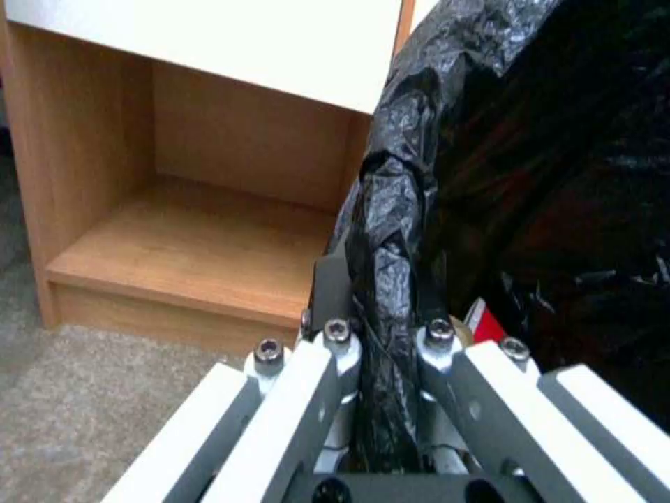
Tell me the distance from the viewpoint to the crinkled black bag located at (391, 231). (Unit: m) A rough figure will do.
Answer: It's about 0.10 metres away.
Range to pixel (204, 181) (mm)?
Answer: Approximately 702 millimetres.
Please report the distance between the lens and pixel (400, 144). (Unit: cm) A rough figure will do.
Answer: Depth: 11 centimetres.
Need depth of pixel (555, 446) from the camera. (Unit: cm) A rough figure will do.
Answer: It's 6 centimetres away.
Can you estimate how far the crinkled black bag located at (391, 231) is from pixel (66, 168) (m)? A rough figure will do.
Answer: approx 0.49 metres
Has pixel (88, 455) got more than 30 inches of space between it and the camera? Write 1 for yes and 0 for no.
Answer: 0
